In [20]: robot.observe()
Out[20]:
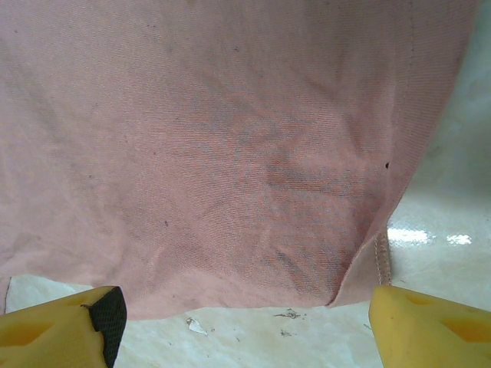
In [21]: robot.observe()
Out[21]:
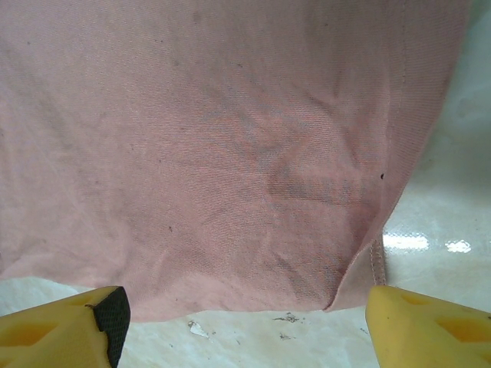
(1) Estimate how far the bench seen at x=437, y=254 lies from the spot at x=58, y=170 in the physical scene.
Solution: Around 24 cm.
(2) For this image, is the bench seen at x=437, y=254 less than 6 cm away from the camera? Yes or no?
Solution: no
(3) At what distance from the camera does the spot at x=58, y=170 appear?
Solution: Estimated at 22 cm.
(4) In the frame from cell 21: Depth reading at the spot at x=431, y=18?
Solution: Close to 10 cm.
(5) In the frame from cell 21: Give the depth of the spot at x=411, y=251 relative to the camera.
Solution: About 13 cm.
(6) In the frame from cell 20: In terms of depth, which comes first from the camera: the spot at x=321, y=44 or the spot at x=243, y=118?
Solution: Should be the spot at x=321, y=44.
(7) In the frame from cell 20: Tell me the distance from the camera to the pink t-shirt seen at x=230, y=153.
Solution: About 14 cm.
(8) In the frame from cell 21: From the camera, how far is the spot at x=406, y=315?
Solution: I'd say 7 cm.
